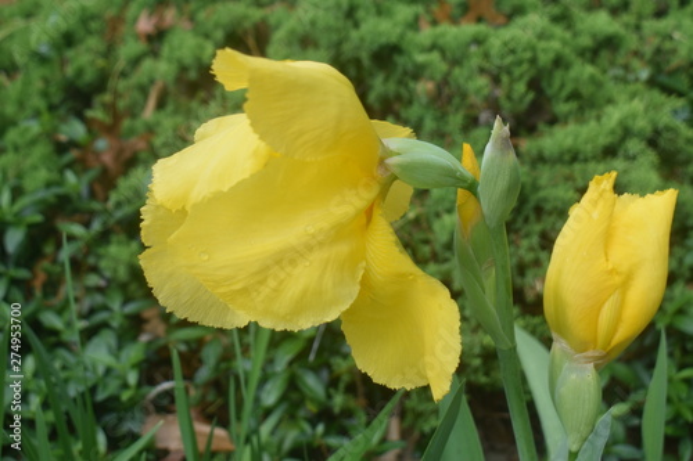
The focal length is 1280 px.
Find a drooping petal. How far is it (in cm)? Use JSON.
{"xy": [282, 242], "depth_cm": 39.2}
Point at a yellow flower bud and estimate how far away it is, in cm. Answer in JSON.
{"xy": [609, 269], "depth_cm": 42.3}
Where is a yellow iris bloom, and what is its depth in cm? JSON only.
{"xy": [298, 226], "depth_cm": 39.5}
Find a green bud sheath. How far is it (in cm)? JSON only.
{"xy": [499, 176], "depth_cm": 41.6}
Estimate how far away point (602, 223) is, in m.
0.42
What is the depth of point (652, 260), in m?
0.42
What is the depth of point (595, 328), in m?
0.43
